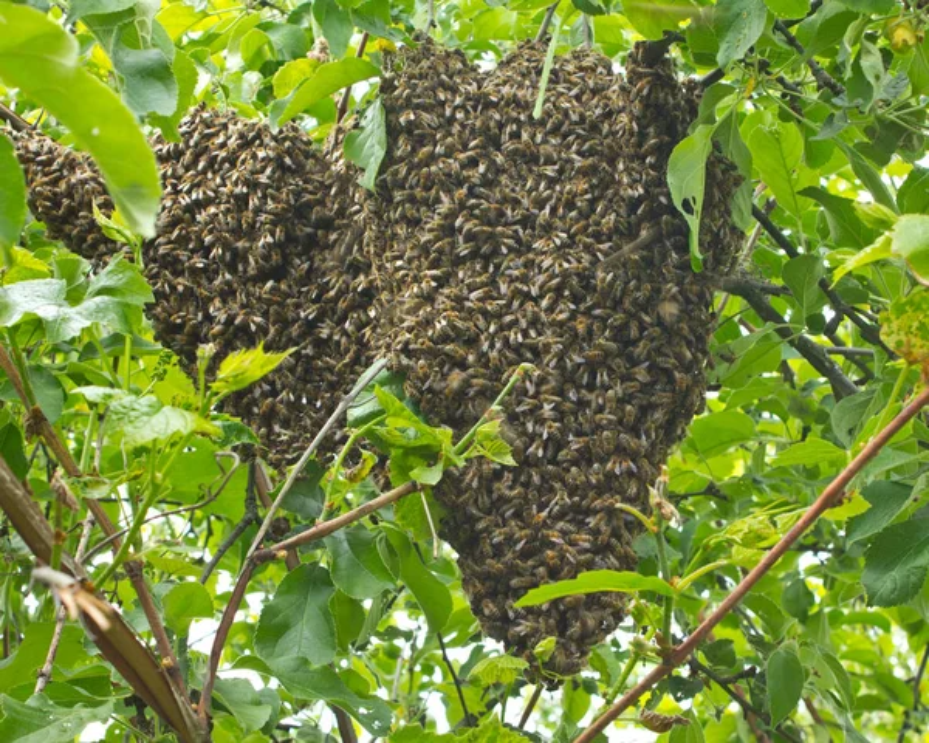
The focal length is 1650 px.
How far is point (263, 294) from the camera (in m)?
1.02
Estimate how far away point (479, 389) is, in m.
0.96
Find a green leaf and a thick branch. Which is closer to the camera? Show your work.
Green leaf: at (596, 585), depth ≈ 81.5 cm
Thick branch: at (801, 344), depth ≈ 110.2 cm
Depths: 81.5 < 110.2
Answer: green leaf
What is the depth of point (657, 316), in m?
0.99
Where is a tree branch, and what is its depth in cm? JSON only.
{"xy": [822, 284], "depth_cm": 108.2}
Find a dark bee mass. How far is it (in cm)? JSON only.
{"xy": [460, 296], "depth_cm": 98.1}
